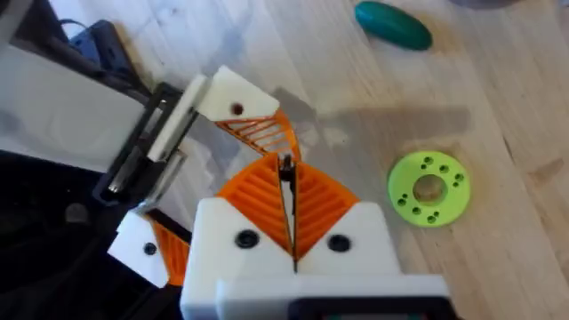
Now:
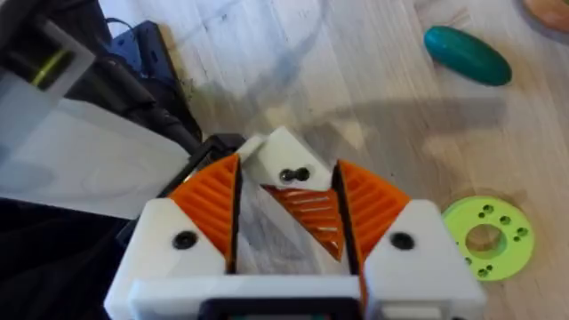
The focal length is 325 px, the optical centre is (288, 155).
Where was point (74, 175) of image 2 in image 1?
[31, 129]
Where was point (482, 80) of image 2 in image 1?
[408, 45]
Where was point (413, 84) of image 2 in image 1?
[352, 55]
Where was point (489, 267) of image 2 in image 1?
[436, 213]
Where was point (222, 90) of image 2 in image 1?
[179, 79]
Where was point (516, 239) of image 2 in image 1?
[455, 185]
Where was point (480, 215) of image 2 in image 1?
[422, 167]
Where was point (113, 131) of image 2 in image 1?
[65, 87]
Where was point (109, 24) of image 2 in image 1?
[65, 25]
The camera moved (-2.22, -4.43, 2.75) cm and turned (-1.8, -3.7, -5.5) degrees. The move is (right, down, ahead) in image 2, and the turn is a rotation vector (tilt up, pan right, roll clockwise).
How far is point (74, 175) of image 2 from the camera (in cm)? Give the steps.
Same point in image 1: (31, 129)
Lens distortion: small
With the camera's turn undone = (31, 129) rotated by (1.8, 3.7, 5.5) degrees = (66, 98)
Disparity in y = 98 - 175 = -77 px
Pixels from centre = 98 - 155 = -57 px
Depth = (focal length * move down - pixels from centre * move ahead) / disparity = (325 * (-4.43) - (-57) * 2.75) / (-77) = (-1439.75 - (-156.75)) / (-77) = -1283 / (-77) = 16.7 cm
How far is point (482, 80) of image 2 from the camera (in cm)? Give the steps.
Same point in image 1: (408, 45)
Lens distortion: small
With the camera's turn undone = (408, 45) rotated by (1.8, 3.7, 5.5) degrees = (445, 44)
Disparity in x = 445 - 482 = -37 px
Pixels from centre = 445 - 288 = 157 px
Depth = (focal length * move right - pixels from centre * move ahead) / disparity = (325 * (-2.22) - 157 * 2.75) / (-37) = (-721.5 - 431.75) / (-37) = -1153.25 / (-37) = 31.2 cm
